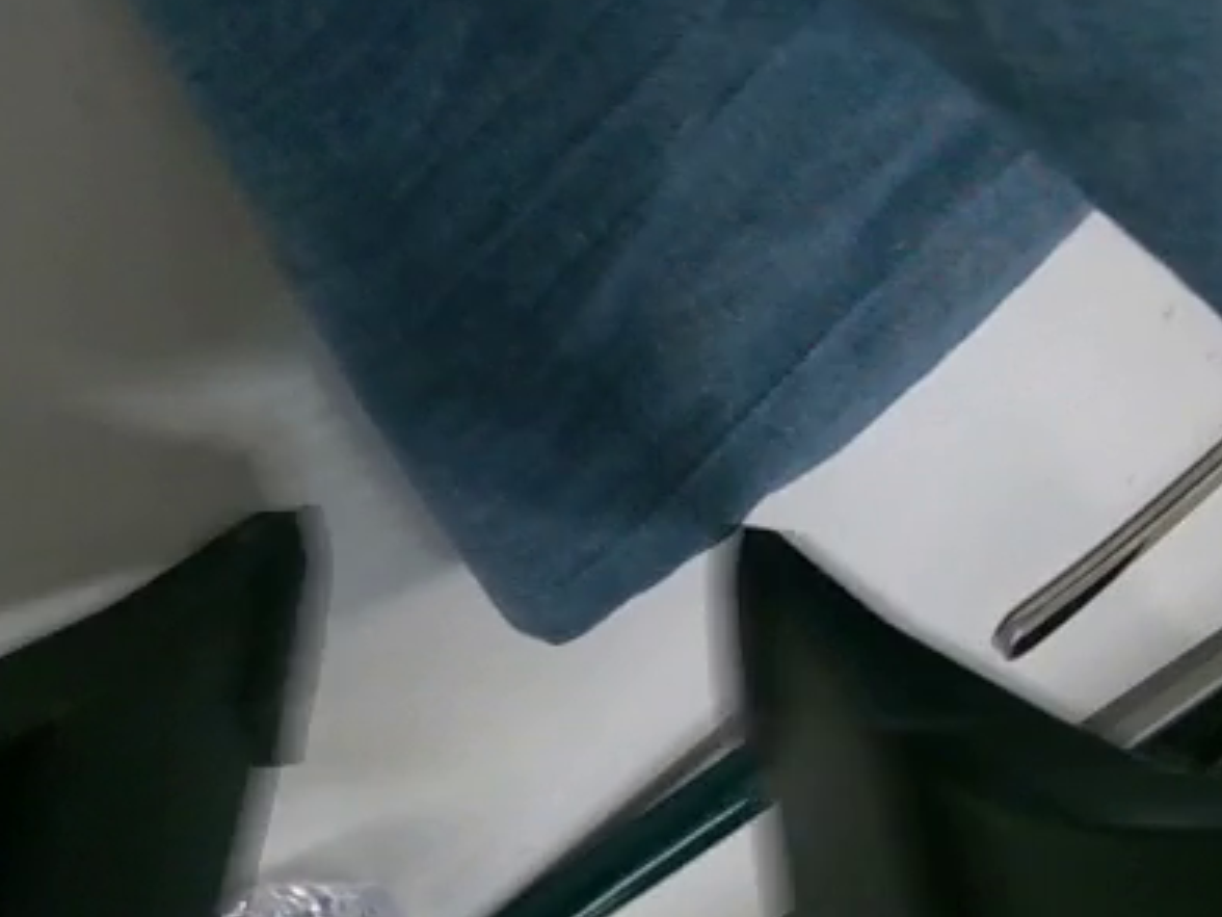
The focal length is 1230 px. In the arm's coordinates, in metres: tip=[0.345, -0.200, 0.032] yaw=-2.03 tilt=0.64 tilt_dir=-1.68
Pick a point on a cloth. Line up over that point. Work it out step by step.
Cloth: pixel (665, 26)
Where the gripper would land: (471, 507)
Gap right in the picture ≈ 0.025 m
Gap up in the picture ≈ 0.058 m
Picture right, in the arm's axes = (cos(yaw), sin(yaw)) = (cos(-2.03), sin(-2.03)) = (-0.443, -0.896)
Picture up, in the arm's axes = (-sin(yaw), cos(yaw)) = (0.896, -0.443)
Move = gap right × picture right + gap up × picture up = 0.025 × (-0.443, -0.896) + 0.058 × (0.896, -0.443) = (0.041, -0.048) m
New position = tip + move = (0.345, -0.200) + (0.041, -0.048) = (0.386, -0.248) m
Distance to move = √(0.041² + (-0.048)²) = 0.063 m
Already lined up (within 0.02 m)? 0.063 ≥ 0.02, so no
